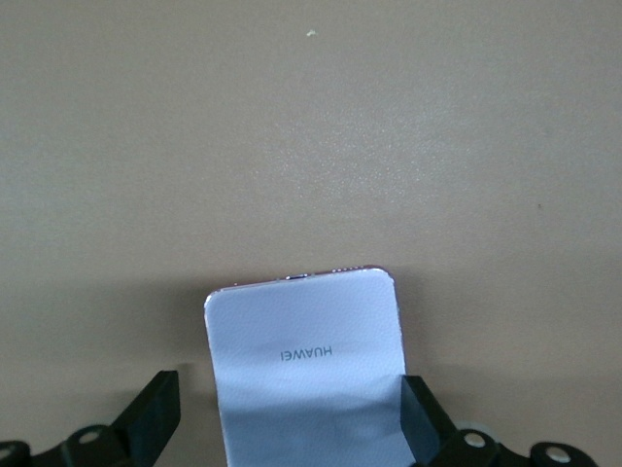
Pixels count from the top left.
Estimate the real-world distance between the surface at 50,246 and the surface at 30,87.
A. 10 centimetres
B. 7 centimetres
B
Quick sanity check: the surface at 50,246 more than 10 centimetres out from the camera?
A. No
B. Yes
B
Estimate the distance that separates the surface at 501,242 and the surface at 439,125.
A. 6 centimetres
B. 3 centimetres
A
How far does the camera sit from the surface at 601,266?
A. 32 centimetres
B. 16 centimetres
B
